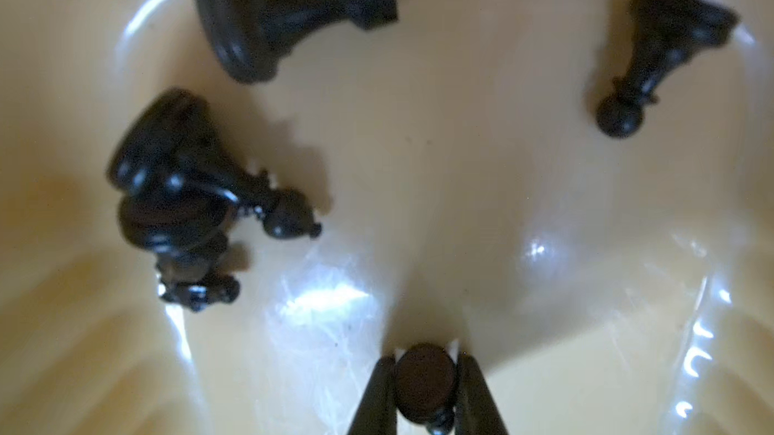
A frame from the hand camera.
1. After a left-right flip of the picture, where would the pawn @ <665, 51> sit relative to the rook @ <293, 15>: right or left?
[A] left [B] right
A
2. Which way would a fan aimed from the pawn @ <665, 51> at the rook @ <293, 15> push the air, right or left as seen by the camera?
[A] left [B] right
A
3. Which half of the picture would contain the part of the yellow tray @ <52, 10>, right or left, after a flip that keeps the top and bottom edges where they are?
[A] right [B] left
A
4. Is the horizontal gap from the yellow tray @ <52, 10> to the right edge bigger than half the image width?
[A] no [B] yes
B
